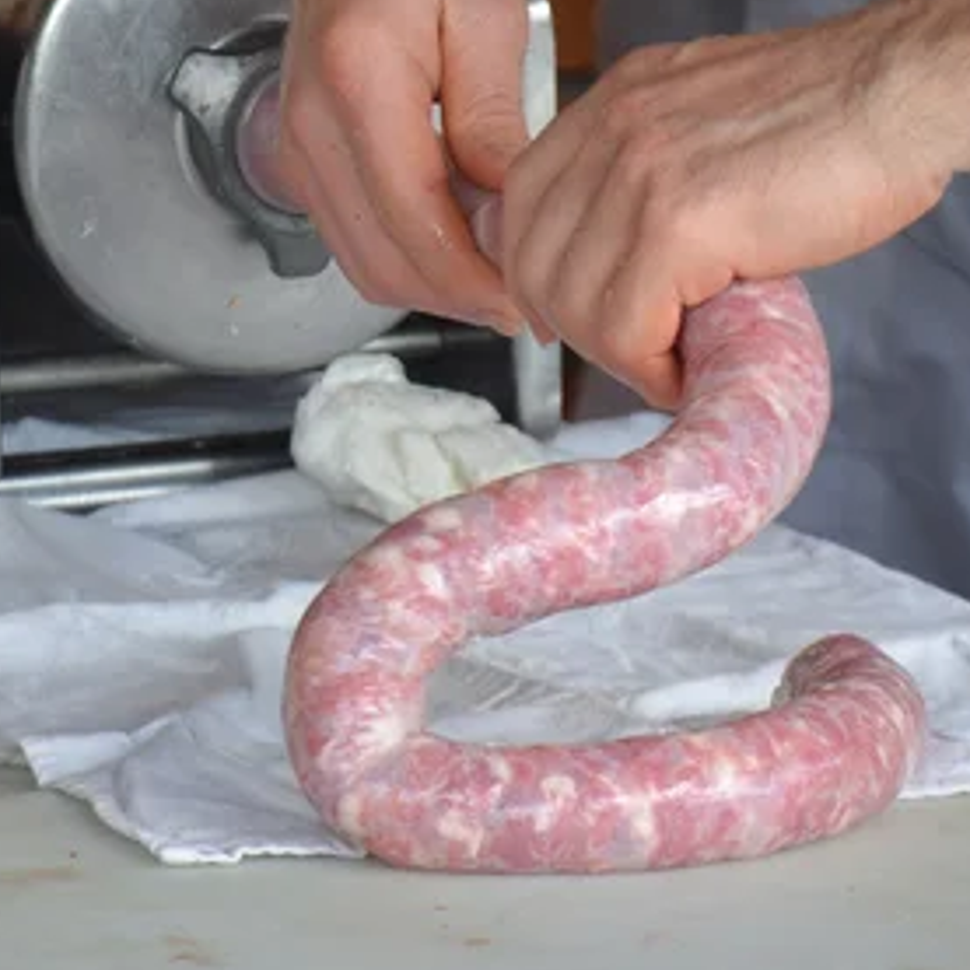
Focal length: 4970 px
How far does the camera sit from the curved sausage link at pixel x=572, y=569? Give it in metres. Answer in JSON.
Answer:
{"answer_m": 1.34}
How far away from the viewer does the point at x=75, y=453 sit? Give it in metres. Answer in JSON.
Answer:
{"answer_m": 1.67}
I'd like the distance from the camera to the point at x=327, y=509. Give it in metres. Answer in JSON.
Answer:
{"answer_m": 1.65}
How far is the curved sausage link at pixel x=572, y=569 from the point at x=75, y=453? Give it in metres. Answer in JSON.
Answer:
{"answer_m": 0.36}
